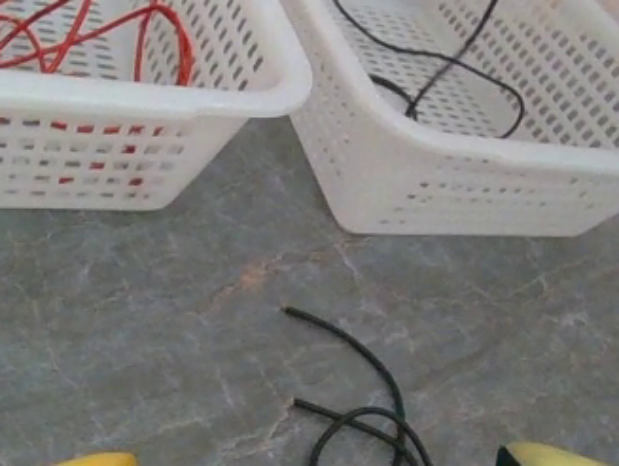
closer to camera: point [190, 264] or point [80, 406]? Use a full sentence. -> Comparing how far point [190, 264] and point [80, 406] are from the camera, the nearer is point [80, 406].
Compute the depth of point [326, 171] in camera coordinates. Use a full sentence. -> From the lens, point [326, 171] is about 41.8 cm away.
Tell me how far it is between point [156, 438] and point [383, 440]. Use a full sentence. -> The actual distance between point [156, 438] and point [383, 440] is close to 10.1 cm.
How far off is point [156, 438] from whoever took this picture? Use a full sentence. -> From the lens, point [156, 438] is about 29.8 cm away.
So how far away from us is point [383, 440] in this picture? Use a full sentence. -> The range from the camera to point [383, 440] is 33.3 cm.
